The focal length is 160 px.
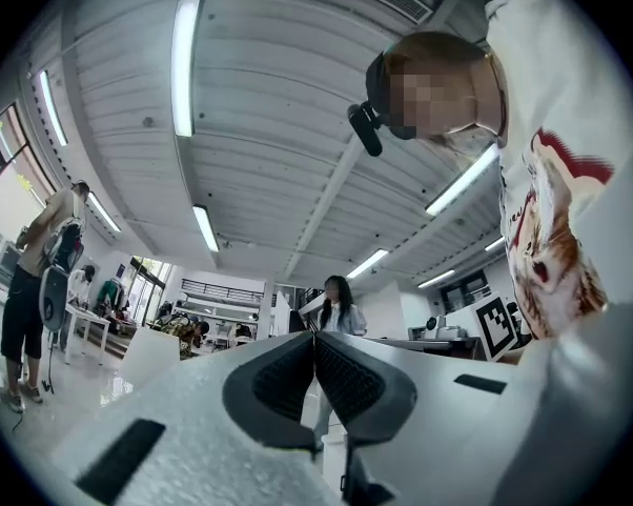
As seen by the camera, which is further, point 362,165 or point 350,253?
point 350,253

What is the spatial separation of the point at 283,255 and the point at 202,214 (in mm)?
2023

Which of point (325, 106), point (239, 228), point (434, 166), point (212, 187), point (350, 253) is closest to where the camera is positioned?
point (325, 106)

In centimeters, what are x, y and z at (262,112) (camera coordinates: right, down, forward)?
(-53.9, -143.9, 125.2)

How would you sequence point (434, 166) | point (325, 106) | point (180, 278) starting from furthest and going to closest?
point (180, 278), point (434, 166), point (325, 106)

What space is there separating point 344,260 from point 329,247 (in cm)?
68.0

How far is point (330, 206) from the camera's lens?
241.7 centimetres

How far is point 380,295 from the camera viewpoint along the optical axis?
5143 millimetres

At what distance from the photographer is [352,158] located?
1.55 metres

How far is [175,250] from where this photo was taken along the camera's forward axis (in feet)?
11.07

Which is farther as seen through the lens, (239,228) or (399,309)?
(399,309)

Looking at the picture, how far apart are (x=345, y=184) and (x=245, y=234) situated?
81.63 inches

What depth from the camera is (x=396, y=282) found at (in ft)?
15.35

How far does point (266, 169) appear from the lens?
6.053 feet

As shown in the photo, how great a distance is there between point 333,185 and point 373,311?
4.74 m

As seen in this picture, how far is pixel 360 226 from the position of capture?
2805 millimetres

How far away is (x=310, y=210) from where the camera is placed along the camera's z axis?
97.97 inches

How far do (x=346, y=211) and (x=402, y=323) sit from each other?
3786 mm

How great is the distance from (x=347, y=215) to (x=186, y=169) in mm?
2434

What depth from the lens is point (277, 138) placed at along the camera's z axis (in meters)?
1.52

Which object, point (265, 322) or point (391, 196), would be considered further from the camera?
point (265, 322)

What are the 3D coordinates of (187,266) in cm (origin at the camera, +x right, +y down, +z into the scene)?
(-360.4, 38.0, 370.1)

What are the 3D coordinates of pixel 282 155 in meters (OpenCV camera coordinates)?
(-0.400, -1.167, 1.694)
